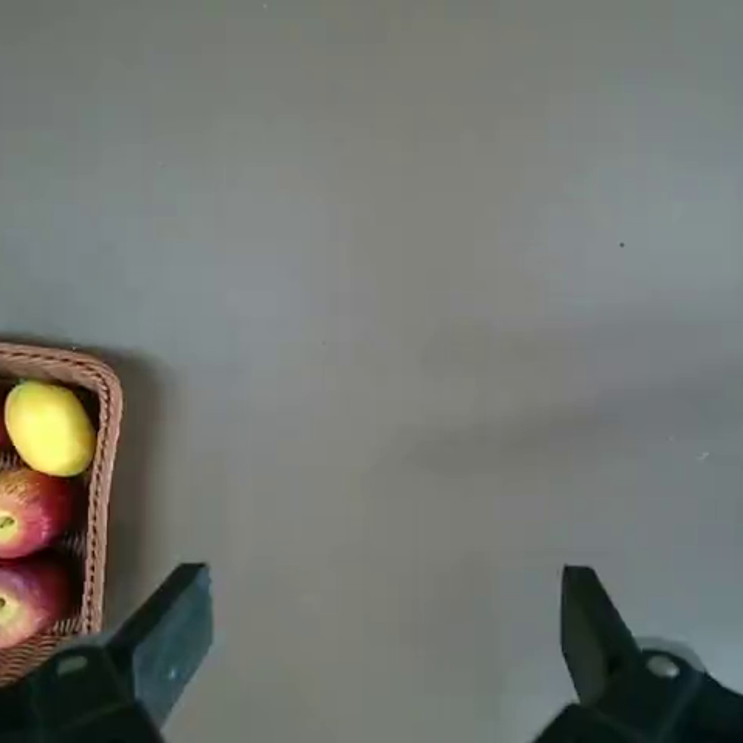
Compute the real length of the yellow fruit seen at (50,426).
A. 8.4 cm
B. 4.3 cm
A. 8.4 cm
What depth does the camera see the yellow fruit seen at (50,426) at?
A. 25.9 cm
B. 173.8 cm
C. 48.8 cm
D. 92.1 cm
C. 48.8 cm
